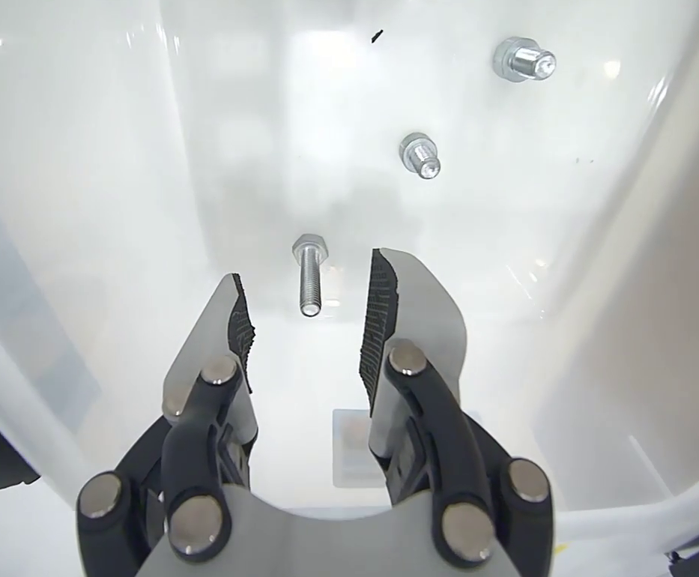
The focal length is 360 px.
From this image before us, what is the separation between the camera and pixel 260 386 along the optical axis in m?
0.219

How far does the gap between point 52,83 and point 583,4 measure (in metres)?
0.174

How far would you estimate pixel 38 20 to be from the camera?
0.099 meters

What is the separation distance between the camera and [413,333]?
9.6 cm

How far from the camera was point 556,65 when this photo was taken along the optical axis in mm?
116

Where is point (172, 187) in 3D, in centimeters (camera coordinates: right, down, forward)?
(-7.1, -3.9, 13.7)

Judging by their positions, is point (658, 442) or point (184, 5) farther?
point (658, 442)

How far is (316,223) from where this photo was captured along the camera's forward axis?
0.493ft

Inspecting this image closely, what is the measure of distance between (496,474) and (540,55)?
0.117 metres

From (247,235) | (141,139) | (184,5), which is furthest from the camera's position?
(247,235)

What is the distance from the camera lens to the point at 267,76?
0.115m

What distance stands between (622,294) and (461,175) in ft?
0.332

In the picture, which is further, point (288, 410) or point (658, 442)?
point (288, 410)

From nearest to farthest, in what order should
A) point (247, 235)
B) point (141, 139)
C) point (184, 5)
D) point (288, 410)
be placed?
point (184, 5), point (141, 139), point (247, 235), point (288, 410)

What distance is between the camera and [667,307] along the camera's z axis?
0.137 m

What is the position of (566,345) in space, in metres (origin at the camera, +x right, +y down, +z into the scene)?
(0.122, 0.033, 0.204)

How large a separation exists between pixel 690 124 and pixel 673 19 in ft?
0.129

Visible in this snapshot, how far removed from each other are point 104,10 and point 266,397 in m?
0.200

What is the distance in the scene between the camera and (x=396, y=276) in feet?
0.355

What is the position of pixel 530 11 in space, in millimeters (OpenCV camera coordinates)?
(56, -85, 107)

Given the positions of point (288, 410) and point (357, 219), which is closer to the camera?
point (357, 219)

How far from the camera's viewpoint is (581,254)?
16.7cm

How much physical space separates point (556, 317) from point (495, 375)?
2.12 inches
